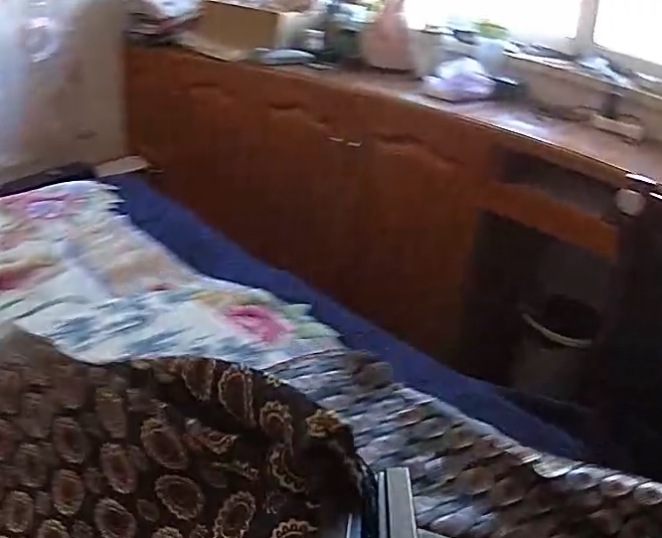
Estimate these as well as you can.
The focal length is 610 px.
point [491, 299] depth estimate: 5.0 ft
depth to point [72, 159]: 6.9 ft
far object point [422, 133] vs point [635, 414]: point [422, 133]
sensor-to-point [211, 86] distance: 6.1 ft
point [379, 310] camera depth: 5.6 ft
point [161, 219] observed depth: 4.3 ft
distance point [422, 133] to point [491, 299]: 1.5 ft
